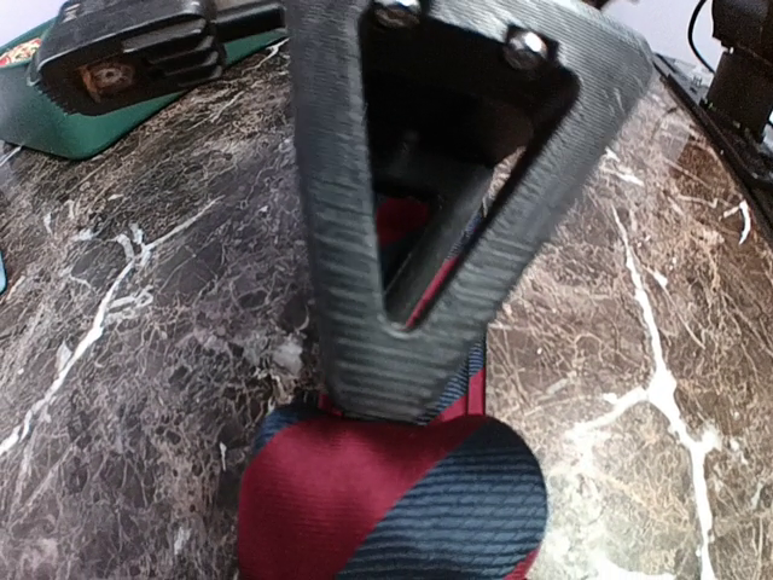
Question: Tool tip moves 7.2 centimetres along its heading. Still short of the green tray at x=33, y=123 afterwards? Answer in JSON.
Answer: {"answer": true}

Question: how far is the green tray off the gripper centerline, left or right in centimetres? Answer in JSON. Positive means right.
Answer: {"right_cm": -24.9}

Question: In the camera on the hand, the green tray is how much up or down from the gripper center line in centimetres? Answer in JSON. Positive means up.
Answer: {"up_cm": 11.2}

